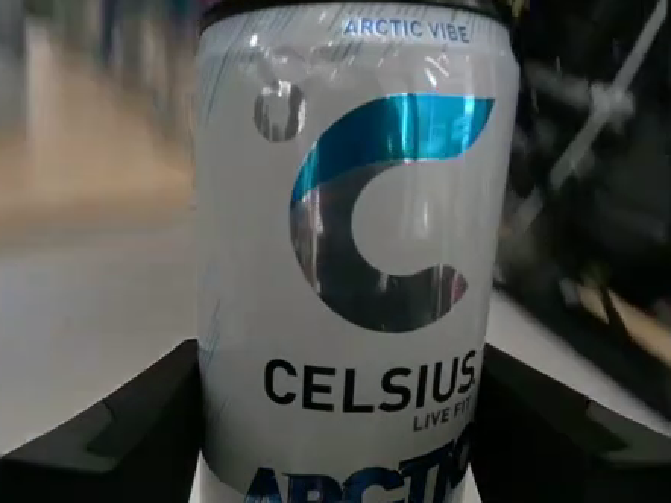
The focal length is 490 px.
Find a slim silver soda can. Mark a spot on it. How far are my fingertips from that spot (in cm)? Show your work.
Where the fingertips would meet: at (318, 359), depth ≈ 11.0 cm
Slim silver soda can: at (357, 91), depth ≈ 6.5 cm
Forward = object depth - fingertip depth = 6.5 - 11.0 = -4.5 cm
Right of the fingertips ≈ 0.1 cm
Down from the fingertips ≈ -4.3 cm
Distance = √(forward² + right² + down²) = √((-4.5)² + 0.1² + (-4.3)²) = 6.2 cm
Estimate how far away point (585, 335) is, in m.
0.49
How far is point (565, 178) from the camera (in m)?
0.48
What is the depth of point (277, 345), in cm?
7.5
